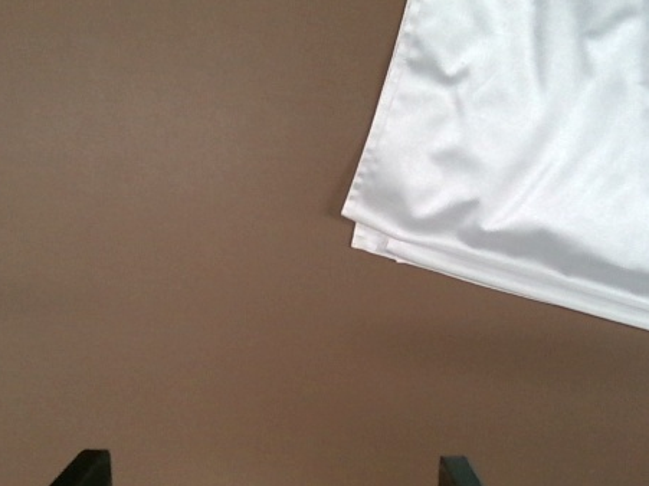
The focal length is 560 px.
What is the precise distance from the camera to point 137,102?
53.1 centimetres

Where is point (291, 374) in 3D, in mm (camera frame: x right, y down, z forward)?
(-34, 133, 556)

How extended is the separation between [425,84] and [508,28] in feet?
0.288

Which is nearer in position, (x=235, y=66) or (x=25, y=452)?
(x=235, y=66)

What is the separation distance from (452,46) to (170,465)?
50.0 centimetres

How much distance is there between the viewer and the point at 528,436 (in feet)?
1.823

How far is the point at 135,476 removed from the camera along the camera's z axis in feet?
1.879

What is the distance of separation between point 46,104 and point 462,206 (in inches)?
16.06

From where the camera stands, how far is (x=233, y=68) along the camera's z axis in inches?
20.68

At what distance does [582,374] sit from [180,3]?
52.3 cm

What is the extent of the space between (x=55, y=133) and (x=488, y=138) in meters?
0.412

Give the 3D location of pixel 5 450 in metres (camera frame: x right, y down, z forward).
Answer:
(-0.342, 0.222, 0.574)

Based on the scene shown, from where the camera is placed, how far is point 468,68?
0.518m

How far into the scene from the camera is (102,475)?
0.464ft

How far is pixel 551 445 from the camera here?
556 millimetres

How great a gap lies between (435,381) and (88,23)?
478 millimetres

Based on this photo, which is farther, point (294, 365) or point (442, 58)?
point (294, 365)

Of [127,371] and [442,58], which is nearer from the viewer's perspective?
[442,58]

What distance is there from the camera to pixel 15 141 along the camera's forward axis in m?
0.538

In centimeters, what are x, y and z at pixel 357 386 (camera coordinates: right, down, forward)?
(3.3, 14.4, 55.5)

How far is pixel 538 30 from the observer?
1.681 ft
